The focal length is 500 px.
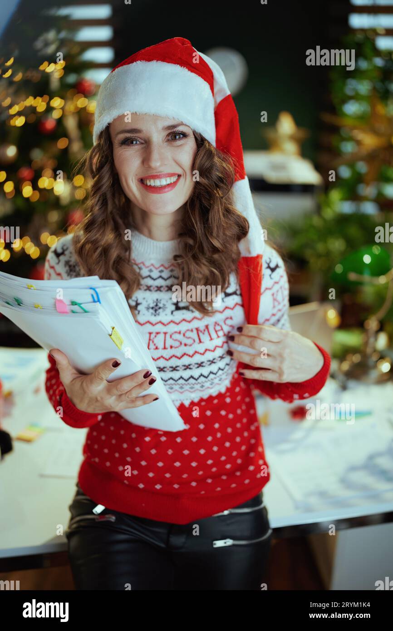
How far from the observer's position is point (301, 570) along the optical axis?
179cm

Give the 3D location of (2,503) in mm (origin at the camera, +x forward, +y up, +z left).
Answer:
(1210, -458, 473)

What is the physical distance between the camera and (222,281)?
1097 millimetres

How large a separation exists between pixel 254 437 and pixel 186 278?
0.43 meters

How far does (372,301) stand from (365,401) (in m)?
0.57

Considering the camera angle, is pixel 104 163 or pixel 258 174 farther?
pixel 258 174

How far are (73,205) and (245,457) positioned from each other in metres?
2.58

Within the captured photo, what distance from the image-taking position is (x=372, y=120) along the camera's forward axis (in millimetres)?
2455

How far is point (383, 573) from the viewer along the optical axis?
1.36 m

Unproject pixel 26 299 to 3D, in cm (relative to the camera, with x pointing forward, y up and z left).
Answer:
(85, 3, 29)

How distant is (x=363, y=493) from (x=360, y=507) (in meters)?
0.06

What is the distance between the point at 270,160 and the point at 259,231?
2797 millimetres

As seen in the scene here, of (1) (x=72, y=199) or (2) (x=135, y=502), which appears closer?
(2) (x=135, y=502)

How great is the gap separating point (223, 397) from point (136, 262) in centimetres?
37

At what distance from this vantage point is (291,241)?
3.60 m

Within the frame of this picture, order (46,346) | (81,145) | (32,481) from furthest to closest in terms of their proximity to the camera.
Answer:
1. (81,145)
2. (32,481)
3. (46,346)

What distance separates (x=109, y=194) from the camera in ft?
3.58

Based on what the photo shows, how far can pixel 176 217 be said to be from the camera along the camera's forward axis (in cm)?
111

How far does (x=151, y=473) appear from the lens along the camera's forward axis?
1103mm

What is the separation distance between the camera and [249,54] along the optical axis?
475 centimetres

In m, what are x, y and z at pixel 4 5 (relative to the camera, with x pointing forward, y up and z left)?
(0.98, 0.61, 0.38)

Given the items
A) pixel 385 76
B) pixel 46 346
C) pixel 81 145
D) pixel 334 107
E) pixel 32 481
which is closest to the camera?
pixel 46 346

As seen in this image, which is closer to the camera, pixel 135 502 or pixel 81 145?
pixel 135 502
